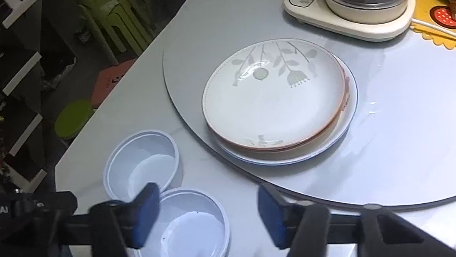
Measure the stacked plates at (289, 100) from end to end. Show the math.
Actual size ~ 19.7 cm
Edge pixels: (203, 114), (357, 90)
Apparent size = sqrt((357 - 203)**2 + (114 - 90)**2) = 156 px
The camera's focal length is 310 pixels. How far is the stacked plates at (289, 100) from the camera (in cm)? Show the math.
Distance = focal length * actual size / apparent size = 310 * 19.7 / 156 = 39.1 cm
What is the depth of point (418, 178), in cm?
29.0
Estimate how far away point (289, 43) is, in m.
0.425
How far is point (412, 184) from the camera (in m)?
0.289
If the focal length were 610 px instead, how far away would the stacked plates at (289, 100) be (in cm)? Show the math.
Distance = focal length * actual size / apparent size = 610 * 19.7 / 156 = 77.0 cm
